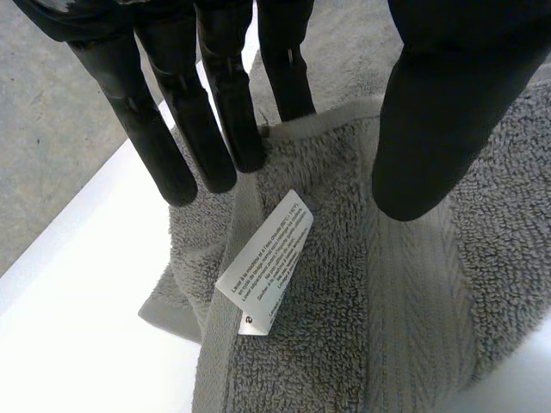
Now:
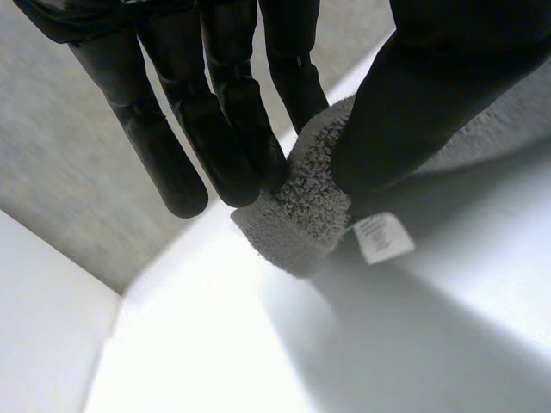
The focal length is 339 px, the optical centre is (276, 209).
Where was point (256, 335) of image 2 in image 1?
[78, 378]
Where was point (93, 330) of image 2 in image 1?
out of view
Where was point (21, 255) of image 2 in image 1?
out of view
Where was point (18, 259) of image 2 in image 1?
out of view
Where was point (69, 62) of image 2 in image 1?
out of view
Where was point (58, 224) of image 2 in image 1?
out of view
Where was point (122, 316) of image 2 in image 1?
out of view
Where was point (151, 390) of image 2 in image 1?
out of view
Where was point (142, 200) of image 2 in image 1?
out of view
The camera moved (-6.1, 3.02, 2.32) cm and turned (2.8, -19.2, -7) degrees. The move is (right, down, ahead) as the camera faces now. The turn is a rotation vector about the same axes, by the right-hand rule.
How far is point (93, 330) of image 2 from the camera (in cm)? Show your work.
Match in image 1: out of view, so can't triangulate
Depth by eye ≈ 50.5 cm
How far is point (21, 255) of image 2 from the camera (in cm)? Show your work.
Match in image 1: out of view, so can't triangulate
Depth by eye ≈ 51.4 cm
